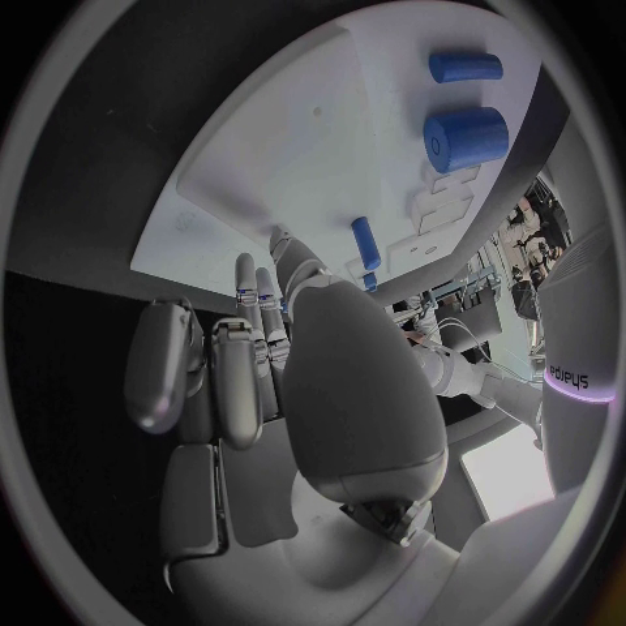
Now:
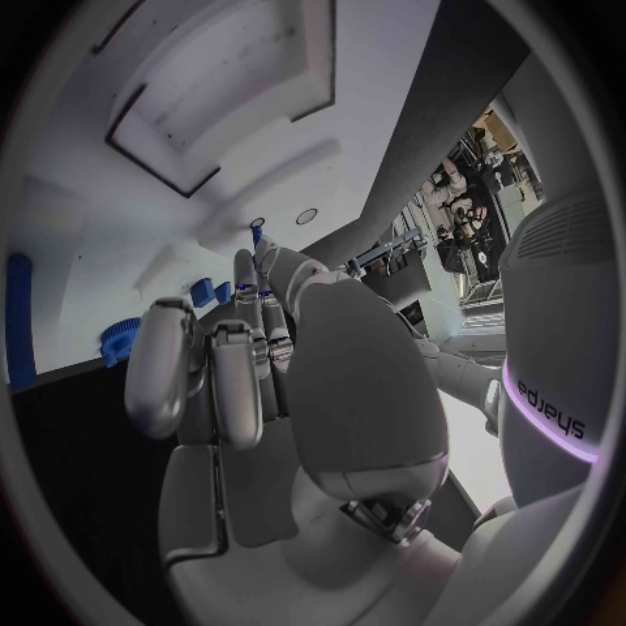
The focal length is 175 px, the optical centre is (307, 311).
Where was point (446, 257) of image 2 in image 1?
[520, 301]
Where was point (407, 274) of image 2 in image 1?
[480, 313]
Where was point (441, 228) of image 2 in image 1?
[515, 269]
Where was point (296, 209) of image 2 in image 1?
[427, 246]
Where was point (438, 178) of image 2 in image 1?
[513, 214]
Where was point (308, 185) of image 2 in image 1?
[436, 237]
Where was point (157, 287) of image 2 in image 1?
[352, 269]
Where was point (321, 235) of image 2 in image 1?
[427, 262]
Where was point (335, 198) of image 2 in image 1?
[442, 243]
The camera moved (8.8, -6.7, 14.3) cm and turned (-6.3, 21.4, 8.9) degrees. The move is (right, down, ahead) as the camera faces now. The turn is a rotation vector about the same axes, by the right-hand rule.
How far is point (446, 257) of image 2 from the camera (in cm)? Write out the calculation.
Same point in image 1: (520, 301)
Lens distortion: too large to triangulate
Depth by eye ≈ 210.6 cm
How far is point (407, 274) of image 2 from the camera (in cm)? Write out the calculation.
Same point in image 1: (480, 313)
Lens distortion: too large to triangulate
Depth by eye ≈ 132.8 cm
